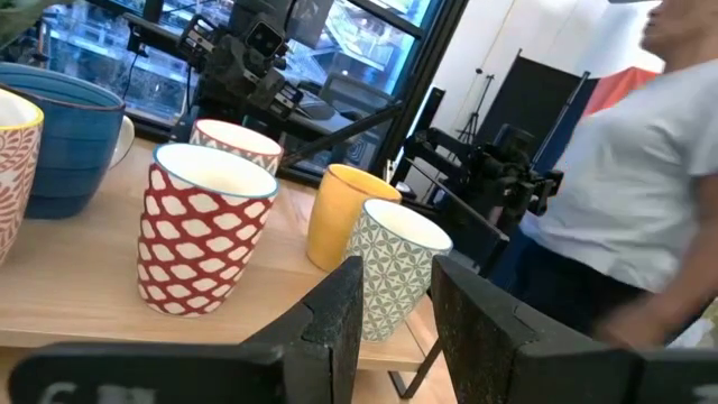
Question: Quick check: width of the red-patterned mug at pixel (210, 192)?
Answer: 7.4 centimeters.

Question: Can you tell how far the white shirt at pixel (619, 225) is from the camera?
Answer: 76.4 centimeters.

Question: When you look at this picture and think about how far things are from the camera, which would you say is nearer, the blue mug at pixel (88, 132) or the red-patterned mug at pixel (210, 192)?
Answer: The red-patterned mug.

